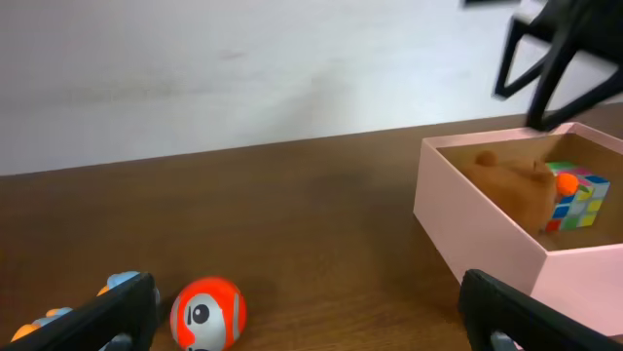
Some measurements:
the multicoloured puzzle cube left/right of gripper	right
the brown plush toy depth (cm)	29.8
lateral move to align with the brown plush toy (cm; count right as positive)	19.3
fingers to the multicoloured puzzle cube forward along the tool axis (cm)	21.2
